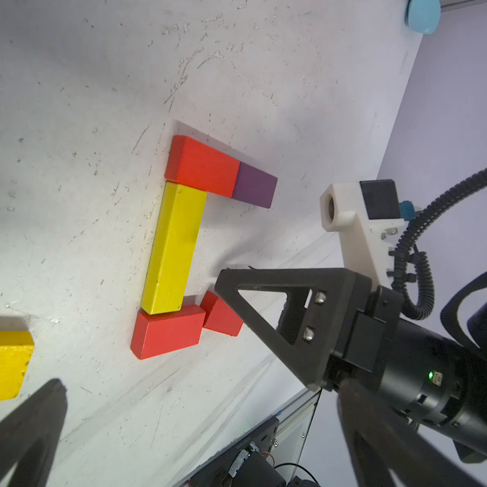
How long is the yellow block located at 183,200 at its longest point?

0.089 m

Tell me how wide the yellow block located at 183,200 is.

0.030 m

How much distance lies between the yellow block located at 183,200 and the red block located at 201,168, point to point?

0.025 m

Given the red block located at 201,168 and the dark purple block located at 256,183, return the one farther from the camera.

the dark purple block

